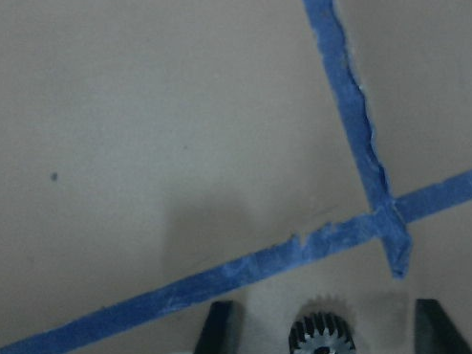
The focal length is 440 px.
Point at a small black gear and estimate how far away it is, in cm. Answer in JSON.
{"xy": [321, 346], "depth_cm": 14.7}
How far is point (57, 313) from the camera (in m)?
0.15
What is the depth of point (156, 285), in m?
0.15
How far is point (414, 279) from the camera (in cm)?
15.3
